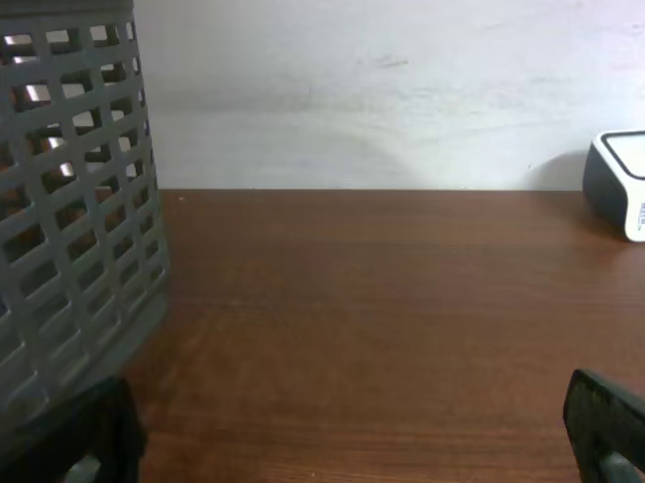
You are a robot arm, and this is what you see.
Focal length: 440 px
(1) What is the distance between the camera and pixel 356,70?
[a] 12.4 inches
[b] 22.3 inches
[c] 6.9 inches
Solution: [b] 22.3 inches
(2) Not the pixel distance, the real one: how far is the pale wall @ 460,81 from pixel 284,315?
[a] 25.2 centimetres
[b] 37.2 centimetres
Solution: [b] 37.2 centimetres
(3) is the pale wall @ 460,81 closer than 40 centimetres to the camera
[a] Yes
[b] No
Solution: [b] No
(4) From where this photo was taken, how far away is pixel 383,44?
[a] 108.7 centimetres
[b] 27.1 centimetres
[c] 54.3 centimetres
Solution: [c] 54.3 centimetres
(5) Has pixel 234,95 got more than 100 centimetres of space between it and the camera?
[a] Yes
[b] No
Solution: [b] No
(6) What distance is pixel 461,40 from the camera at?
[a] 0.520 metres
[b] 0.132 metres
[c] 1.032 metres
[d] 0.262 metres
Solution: [a] 0.520 metres
